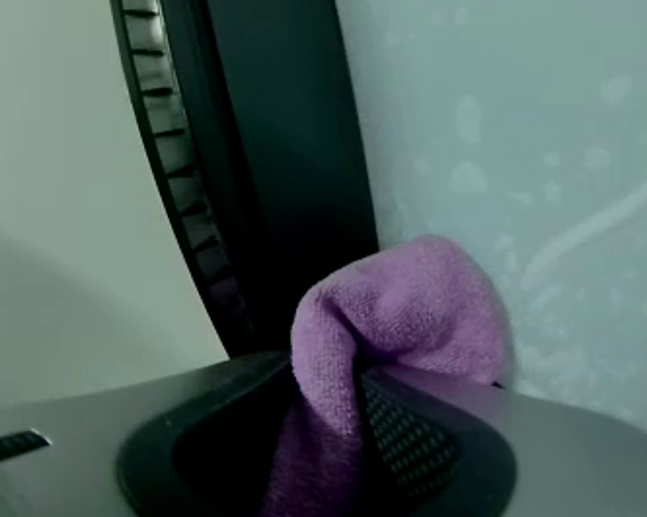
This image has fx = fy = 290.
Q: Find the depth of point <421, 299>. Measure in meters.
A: It's roughly 0.101 m from the lens.
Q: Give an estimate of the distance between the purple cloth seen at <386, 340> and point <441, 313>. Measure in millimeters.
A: approx 22 mm
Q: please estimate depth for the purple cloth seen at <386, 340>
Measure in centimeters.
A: 10.2 cm, roughly.
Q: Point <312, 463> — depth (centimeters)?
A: 9.6 cm.
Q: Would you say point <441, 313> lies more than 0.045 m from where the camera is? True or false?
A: True.
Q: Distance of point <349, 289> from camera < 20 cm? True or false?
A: True.
